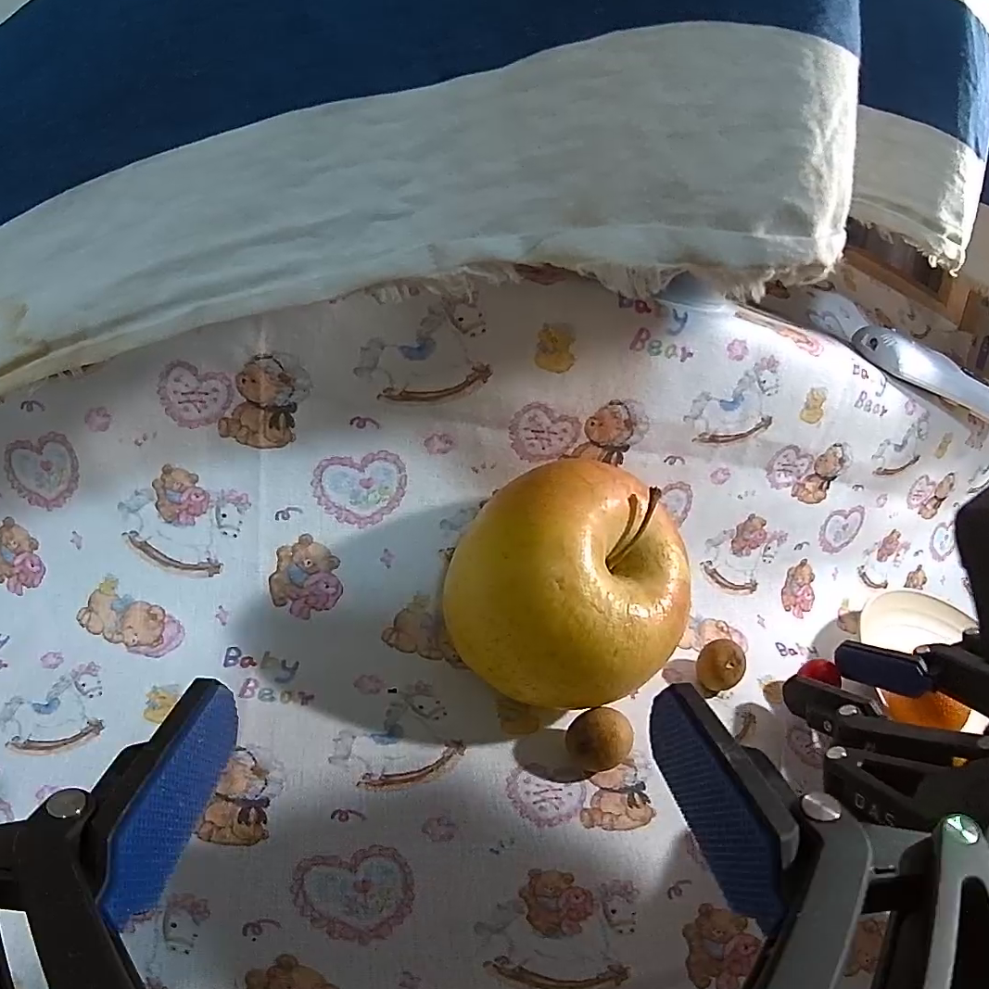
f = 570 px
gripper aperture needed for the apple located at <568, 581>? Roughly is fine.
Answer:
8cm
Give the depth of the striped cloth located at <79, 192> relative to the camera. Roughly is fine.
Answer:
9cm
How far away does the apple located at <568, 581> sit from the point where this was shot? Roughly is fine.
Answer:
17cm
